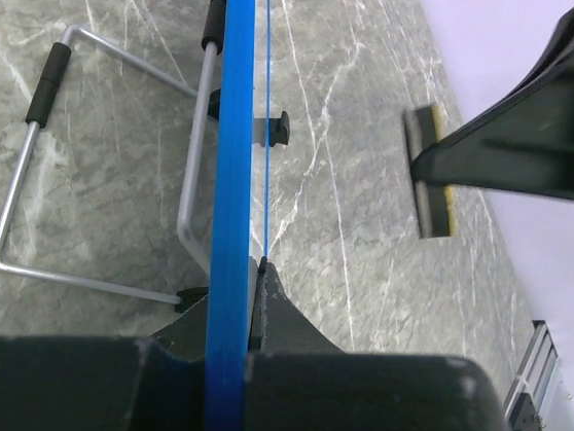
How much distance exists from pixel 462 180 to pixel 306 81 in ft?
0.749

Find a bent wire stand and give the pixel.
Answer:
[13, 193]

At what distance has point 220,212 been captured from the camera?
68 millimetres

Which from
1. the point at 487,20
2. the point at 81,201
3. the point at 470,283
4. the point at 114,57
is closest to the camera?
the point at 81,201

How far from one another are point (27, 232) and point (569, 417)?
0.888m

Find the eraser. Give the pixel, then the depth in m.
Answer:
(434, 190), 0.225 m

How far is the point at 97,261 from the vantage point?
0.224m

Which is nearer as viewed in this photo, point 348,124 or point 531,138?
point 531,138

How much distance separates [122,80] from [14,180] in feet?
0.318

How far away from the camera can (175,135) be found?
28.0 cm

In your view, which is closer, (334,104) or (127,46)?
(127,46)

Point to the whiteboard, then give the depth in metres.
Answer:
(235, 129), 0.073 metres

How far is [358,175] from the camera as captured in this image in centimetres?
42.7

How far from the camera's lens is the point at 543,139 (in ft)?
0.666

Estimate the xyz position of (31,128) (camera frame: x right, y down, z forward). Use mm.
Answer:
(-141, -48, 214)

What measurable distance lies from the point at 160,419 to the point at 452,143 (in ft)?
0.689

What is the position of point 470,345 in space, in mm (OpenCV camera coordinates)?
(236, 167, 522)

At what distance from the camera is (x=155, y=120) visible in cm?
27.1

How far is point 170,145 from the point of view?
0.276 metres

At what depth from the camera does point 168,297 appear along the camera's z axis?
0.248 meters
